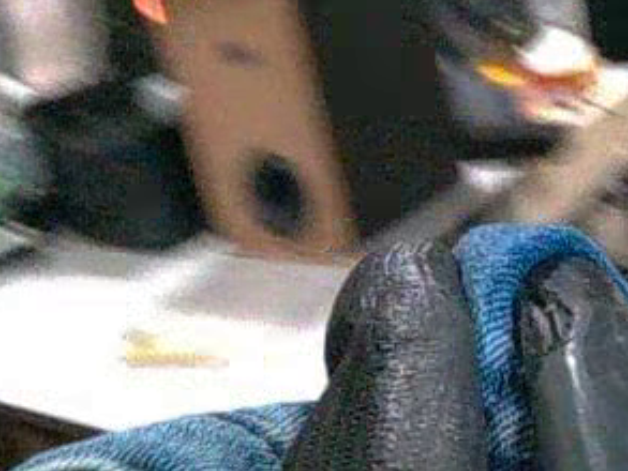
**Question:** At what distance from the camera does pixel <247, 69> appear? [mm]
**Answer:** Somewhere near 943 millimetres.

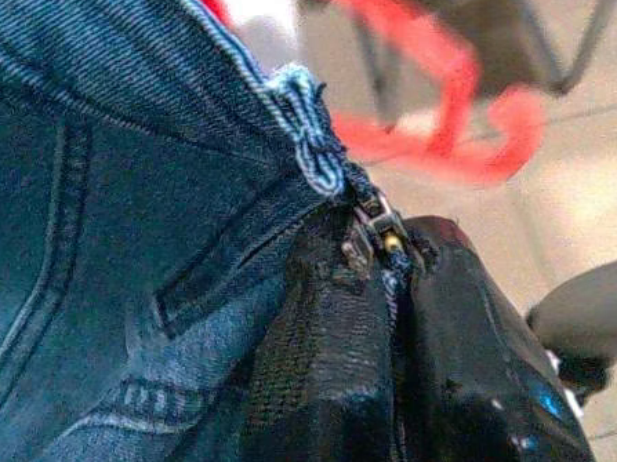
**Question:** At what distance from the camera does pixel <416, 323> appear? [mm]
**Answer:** Somewhere near 71 millimetres.

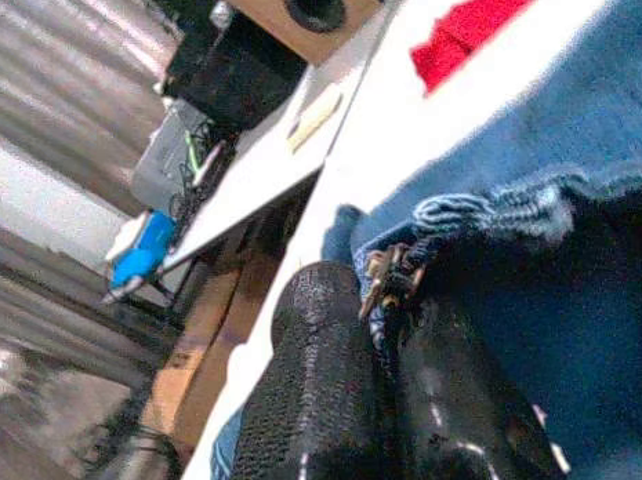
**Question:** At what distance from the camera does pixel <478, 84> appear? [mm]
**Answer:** Somewhere near 435 millimetres.

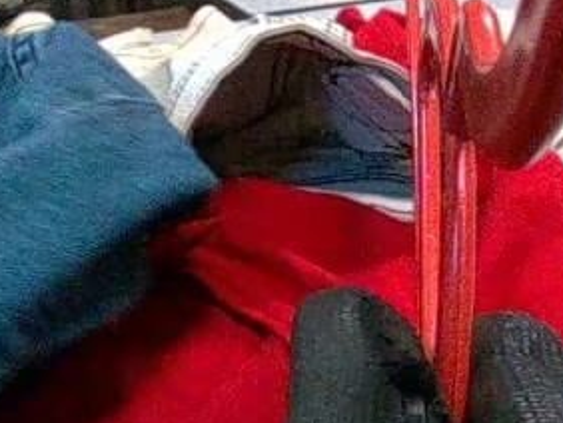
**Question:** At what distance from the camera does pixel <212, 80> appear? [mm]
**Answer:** Somewhere near 272 millimetres.

